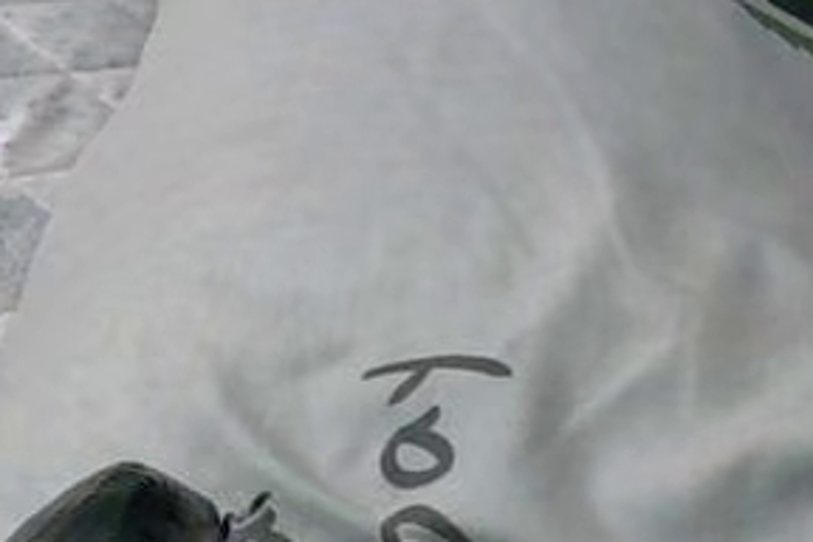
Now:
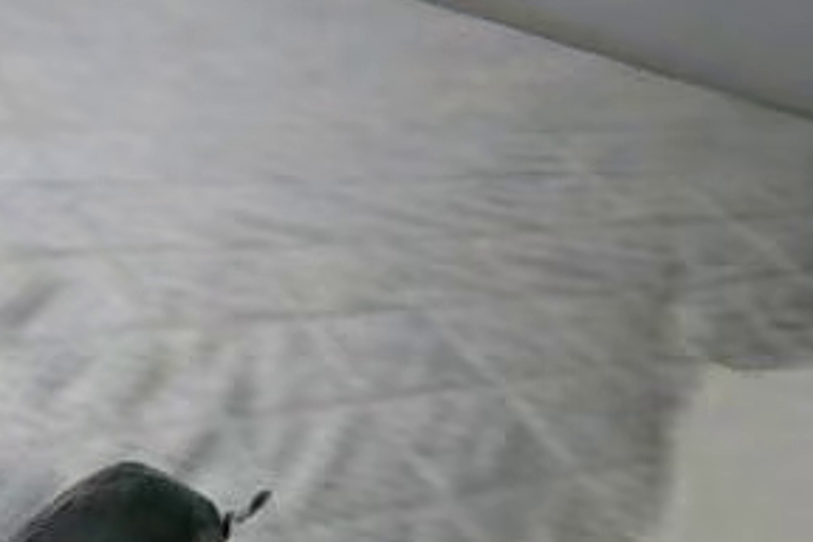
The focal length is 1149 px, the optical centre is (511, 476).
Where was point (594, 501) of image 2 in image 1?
[82, 90]
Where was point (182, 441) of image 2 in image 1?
out of view
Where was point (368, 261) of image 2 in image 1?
out of view
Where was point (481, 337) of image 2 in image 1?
out of view
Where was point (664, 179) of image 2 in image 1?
out of view
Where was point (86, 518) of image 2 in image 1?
on the gripper
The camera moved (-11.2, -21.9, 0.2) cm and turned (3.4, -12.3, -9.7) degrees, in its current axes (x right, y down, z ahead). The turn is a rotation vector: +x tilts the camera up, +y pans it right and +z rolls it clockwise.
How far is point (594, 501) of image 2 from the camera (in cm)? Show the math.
Same point in image 1: (82, 90)
Lens distortion: small
Without the rotation = (82, 90) rotated by (-3.4, 12.3, 9.7) degrees = (410, 139)
Disparity in y = 139 - 501 = -362 px
Pixels from centre = 139 - 476 = -337 px
Depth = (focal length * move down - pixels from centre * move ahead) / disparity = (1149 * (-21.9) - (-337) * 0.2) / (-362) = (-25163.1 - (-67.4)) / (-362) = -25095.7 / (-362) = 69.3 cm
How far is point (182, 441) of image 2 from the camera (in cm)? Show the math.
Same point in image 1: out of view, so can't triangulate
Depth by eye: about 64.2 cm
